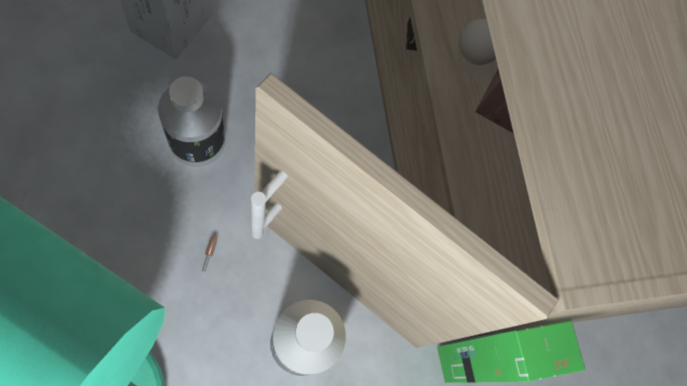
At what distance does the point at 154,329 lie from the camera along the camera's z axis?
33.5 centimetres

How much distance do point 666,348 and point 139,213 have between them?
0.585 m

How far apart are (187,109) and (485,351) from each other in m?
0.337

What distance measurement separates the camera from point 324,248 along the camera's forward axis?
1.890ft

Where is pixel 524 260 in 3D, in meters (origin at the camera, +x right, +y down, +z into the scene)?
(0.151, 0.056, 0.528)

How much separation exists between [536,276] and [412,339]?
0.516 ft

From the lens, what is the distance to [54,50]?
0.692 m

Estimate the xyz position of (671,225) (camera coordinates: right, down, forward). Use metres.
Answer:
(0.203, 0.020, 0.391)

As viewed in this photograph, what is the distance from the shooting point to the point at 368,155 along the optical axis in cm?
37.7

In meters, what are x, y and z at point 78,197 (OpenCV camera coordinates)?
(-0.276, 0.004, 0.649)

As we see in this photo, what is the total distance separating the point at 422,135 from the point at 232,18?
10.33 inches

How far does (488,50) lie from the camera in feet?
1.789

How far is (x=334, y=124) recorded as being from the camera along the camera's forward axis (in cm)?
37.9

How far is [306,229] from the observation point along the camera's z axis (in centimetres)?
56.6

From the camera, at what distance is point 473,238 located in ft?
1.216

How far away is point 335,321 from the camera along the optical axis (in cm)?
53.4

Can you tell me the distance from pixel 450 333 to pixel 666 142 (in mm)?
222
